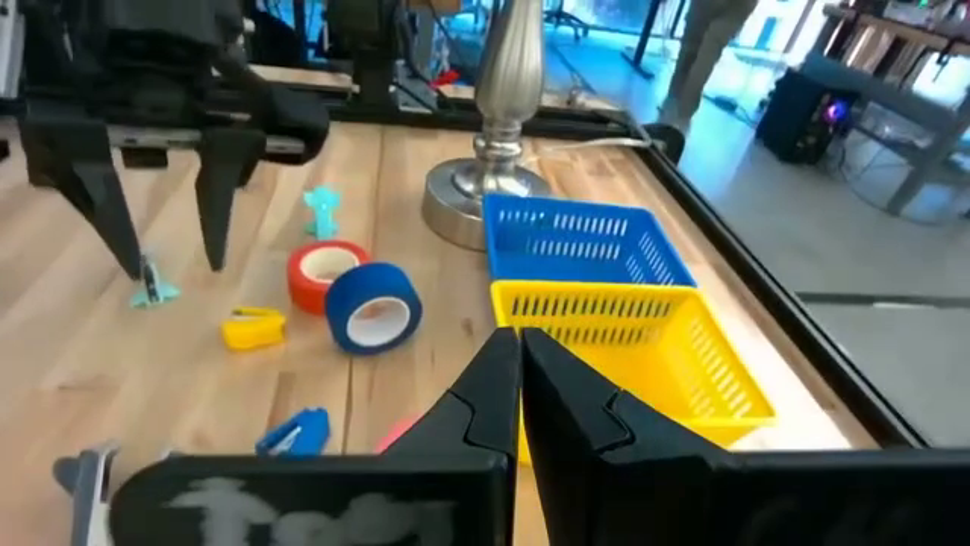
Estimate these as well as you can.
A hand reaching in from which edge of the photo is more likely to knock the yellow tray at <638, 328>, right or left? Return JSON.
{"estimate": "right"}
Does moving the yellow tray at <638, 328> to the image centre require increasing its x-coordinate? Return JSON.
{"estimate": "no"}
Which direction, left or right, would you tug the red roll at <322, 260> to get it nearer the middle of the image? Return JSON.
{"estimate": "right"}
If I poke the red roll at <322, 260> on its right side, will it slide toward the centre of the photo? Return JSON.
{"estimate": "no"}
